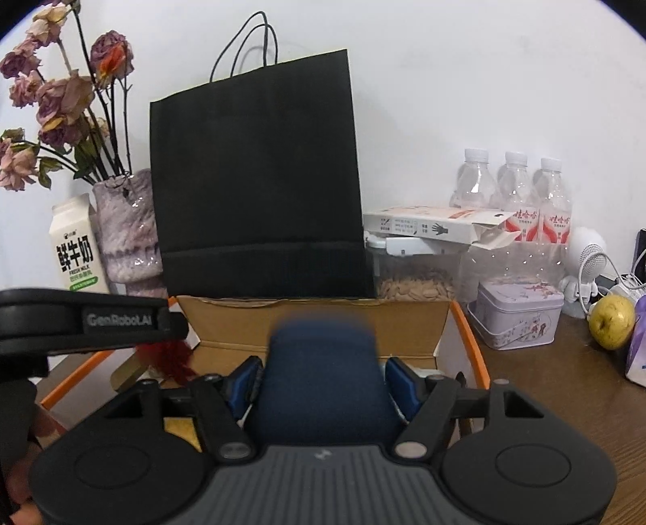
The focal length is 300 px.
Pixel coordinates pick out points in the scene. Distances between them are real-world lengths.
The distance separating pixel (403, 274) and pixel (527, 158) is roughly 10 inches.
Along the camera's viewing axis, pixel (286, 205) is 12 inches out.
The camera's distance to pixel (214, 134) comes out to 11 inches.
